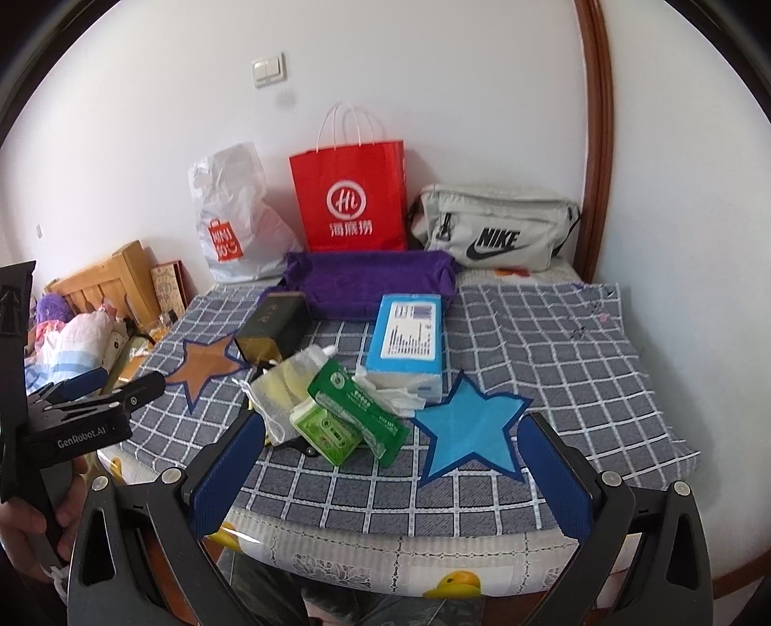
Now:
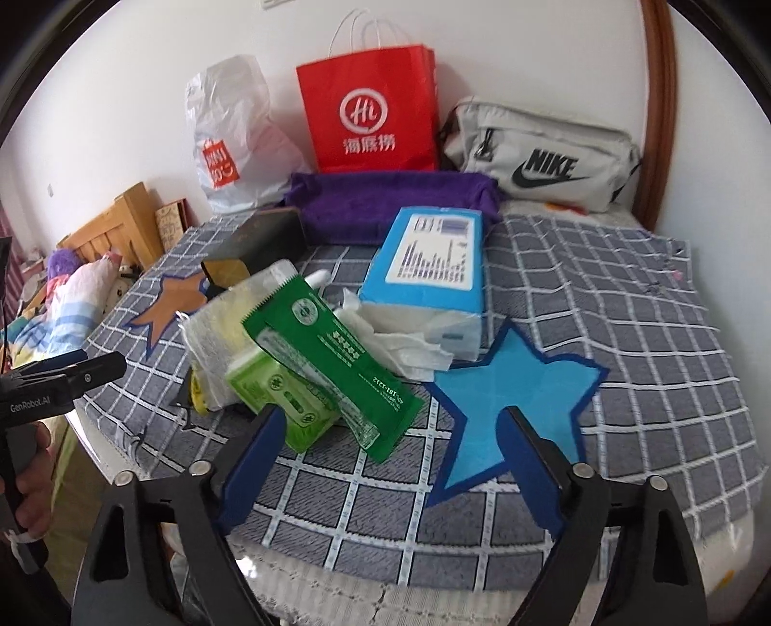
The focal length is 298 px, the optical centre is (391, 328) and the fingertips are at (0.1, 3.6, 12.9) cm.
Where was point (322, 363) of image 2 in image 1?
[351, 410]
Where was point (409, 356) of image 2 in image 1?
[398, 402]
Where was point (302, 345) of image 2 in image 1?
[339, 400]
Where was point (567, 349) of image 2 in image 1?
[501, 389]
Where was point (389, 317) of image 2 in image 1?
[384, 379]
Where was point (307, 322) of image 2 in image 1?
[339, 387]
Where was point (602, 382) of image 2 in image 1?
[526, 408]
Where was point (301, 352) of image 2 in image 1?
[339, 404]
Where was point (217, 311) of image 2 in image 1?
[270, 380]
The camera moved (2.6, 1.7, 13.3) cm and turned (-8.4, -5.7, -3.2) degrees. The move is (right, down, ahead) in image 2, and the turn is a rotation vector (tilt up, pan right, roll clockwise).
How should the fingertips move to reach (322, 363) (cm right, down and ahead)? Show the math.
In image 1: (351, 410)
Lens distortion: small
Without the rotation = (351, 410) rotated by (8.4, 5.7, 3.2) degrees = (378, 363)
Parallax in x = 378 - 322 = 56 px
Pixels from centre = 378 - 391 = -13 px
Depth = (focal length * move right - pixels from centre * move ahead) / parallax = (298 * 2.6 - (-13) * 13.3) / 56 = (774.8 - (-172.9)) / 56 = 947.7 / 56 = 16.9 cm
Right of the camera = (x - centre x) * depth / focal length = (322 - 391) * 16.9 / 298 = -3.9 cm
Down from the camera = (y - centre y) * depth / focal length = (363 - 328) * 16.9 / 298 = 2.0 cm
From the fingertips = (right, down, depth) - fingertips = (-3.9, 2.0, 16.9) - (0.1, 3.6, 12.9) = (-4.0, -1.6, 4.0) cm
If I closed now, would that point be between the fingertips? no
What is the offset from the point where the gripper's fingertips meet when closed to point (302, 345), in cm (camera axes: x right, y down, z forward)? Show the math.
In image 1: (339, 400)
Lens distortion: small
Without the rotation = (339, 400) rotated by (8.4, 5.7, 3.2) degrees = (367, 352)
Parallax in x = 367 - 302 = 65 px
Pixels from centre = 367 - 391 = -24 px
Depth = (focal length * move right - pixels from centre * move ahead) / parallax = (298 * 2.6 - (-24) * 13.3) / 65 = (774.8 - (-319.2)) / 65 = 1094 / 65 = 16.8 cm
Right of the camera ~ -5.2 cm
Down from the camera ~ 1.0 cm
From the fingertips = (right, down, depth) - fingertips = (-5.2, 1.0, 16.8) - (0.1, 3.6, 12.9) = (-5.3, -2.6, 3.9) cm
If I closed now, would that point be between the fingertips? no
